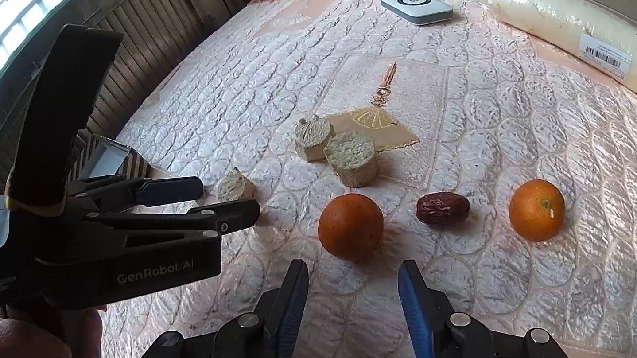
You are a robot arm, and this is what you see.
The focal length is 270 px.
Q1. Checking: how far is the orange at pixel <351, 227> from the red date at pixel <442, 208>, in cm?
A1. It comes to 4.9 centimeters.

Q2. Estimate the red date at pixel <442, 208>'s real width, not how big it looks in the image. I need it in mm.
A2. Just about 18 millimeters.

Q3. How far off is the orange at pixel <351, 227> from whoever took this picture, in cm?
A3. The camera is 12.6 centimeters from the orange at pixel <351, 227>.

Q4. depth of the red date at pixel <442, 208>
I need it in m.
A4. Maybe 0.135 meters.

